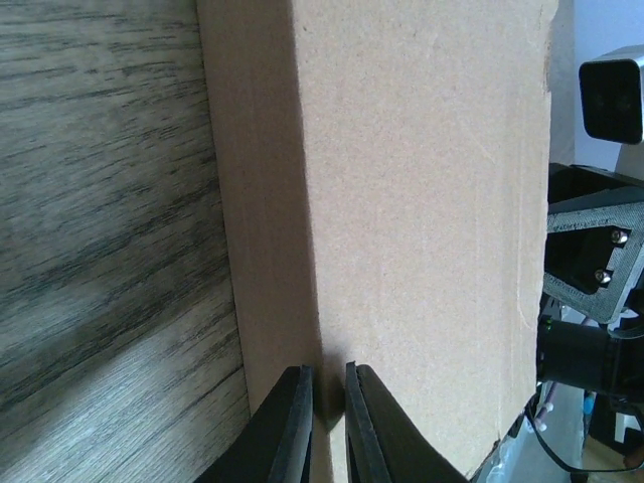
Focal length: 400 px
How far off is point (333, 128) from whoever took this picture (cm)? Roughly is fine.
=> Around 9 centimetres.
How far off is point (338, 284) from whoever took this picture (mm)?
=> Depth: 93 millimetres.
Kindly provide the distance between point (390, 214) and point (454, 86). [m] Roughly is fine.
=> About 0.05 metres, straight-line.
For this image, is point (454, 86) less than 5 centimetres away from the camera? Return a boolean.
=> false
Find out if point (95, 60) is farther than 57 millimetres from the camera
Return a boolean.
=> true
